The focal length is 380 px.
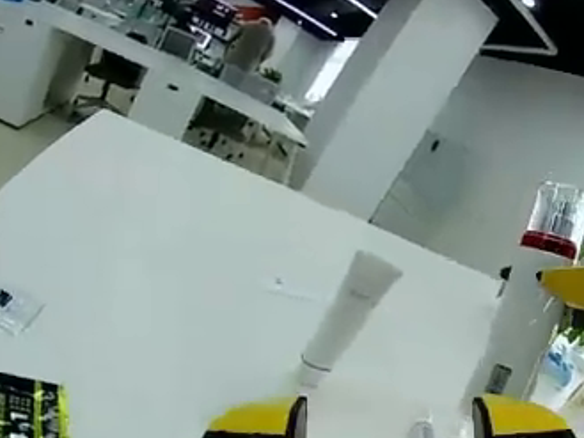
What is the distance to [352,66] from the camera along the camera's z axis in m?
2.876

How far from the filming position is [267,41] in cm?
350.8

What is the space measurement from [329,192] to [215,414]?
2.665 meters

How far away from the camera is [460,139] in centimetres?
330.5

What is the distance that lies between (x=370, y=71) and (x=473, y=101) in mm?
1443

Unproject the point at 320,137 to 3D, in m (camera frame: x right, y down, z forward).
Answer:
(0.210, -0.638, 2.896)

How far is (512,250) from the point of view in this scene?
2.462 m

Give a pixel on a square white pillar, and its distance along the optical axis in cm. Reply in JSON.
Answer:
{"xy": [394, 87], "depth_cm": 262.3}

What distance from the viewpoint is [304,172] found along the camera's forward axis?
2.924 m

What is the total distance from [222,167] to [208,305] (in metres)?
0.624

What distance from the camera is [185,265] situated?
54.1 cm

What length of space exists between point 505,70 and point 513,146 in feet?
3.187

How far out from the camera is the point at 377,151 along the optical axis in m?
2.850

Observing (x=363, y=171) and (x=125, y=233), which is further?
(x=363, y=171)

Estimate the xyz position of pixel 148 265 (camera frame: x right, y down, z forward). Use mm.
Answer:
(-203, 61, 493)

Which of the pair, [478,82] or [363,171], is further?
[478,82]

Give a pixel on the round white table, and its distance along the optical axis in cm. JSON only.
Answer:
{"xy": [137, 256], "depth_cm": 49.7}

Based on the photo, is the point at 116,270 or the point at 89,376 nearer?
the point at 89,376

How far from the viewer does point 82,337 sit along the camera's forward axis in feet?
1.067
